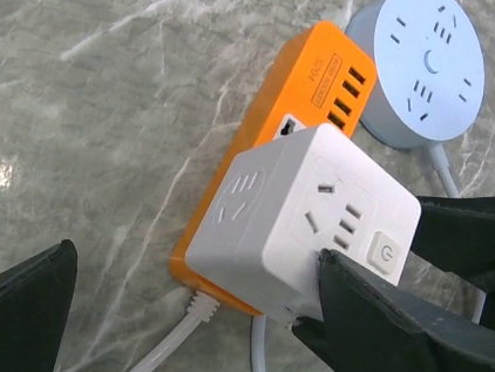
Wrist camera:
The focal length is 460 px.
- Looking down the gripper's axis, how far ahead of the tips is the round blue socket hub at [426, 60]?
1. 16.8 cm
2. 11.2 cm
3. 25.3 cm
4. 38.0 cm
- 1. 16.8 cm
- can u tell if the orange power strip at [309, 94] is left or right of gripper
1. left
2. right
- 2. right
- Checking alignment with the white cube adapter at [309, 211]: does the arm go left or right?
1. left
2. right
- 2. right
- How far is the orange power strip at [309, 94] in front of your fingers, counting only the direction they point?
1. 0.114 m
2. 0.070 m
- 1. 0.114 m
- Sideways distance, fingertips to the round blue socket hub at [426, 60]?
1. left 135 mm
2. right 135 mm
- 2. right 135 mm
